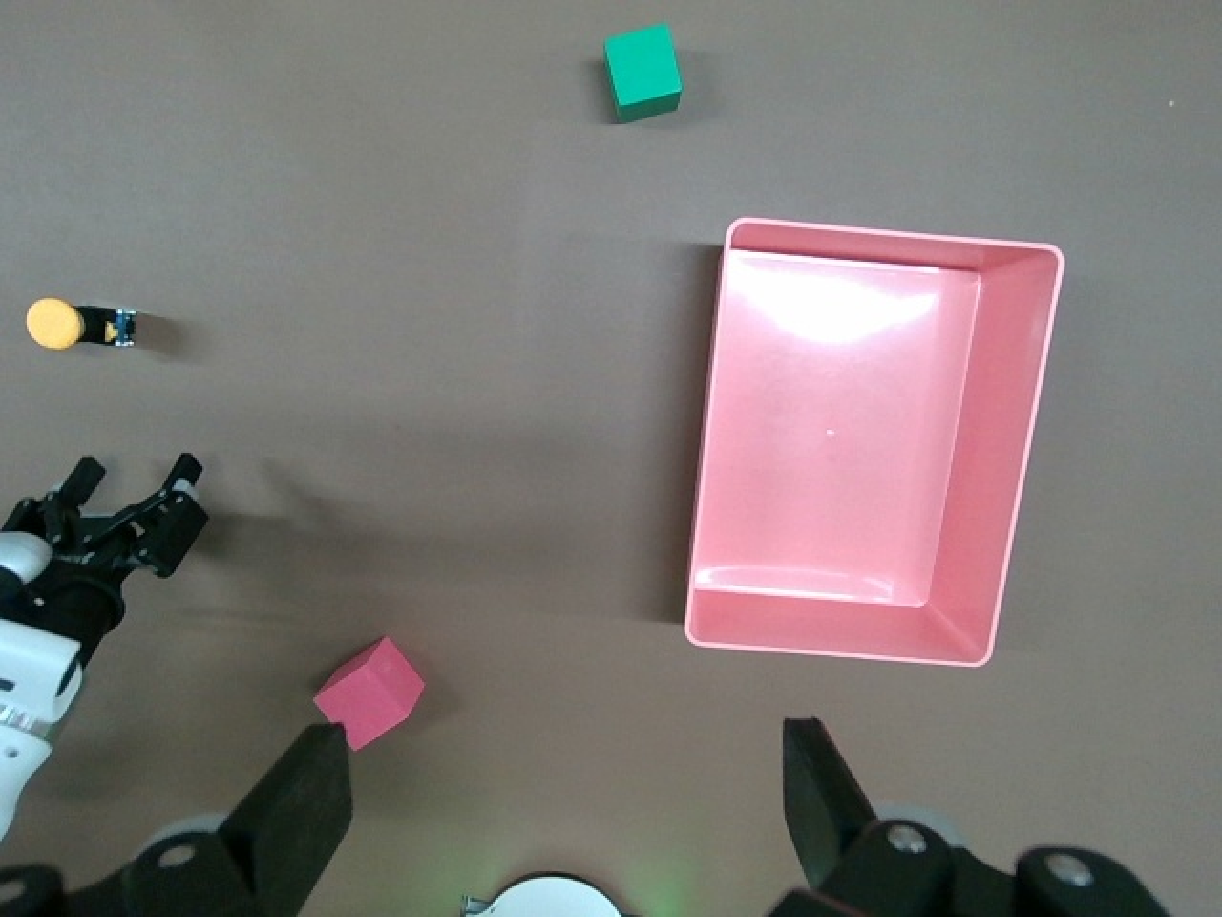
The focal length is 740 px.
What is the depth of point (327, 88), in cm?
59.8
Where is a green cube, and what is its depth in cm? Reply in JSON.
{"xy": [642, 65], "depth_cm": 54.9}
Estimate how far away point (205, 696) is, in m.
0.70
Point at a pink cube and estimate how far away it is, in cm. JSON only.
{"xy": [375, 688], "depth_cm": 62.6}
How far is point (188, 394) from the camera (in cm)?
64.7
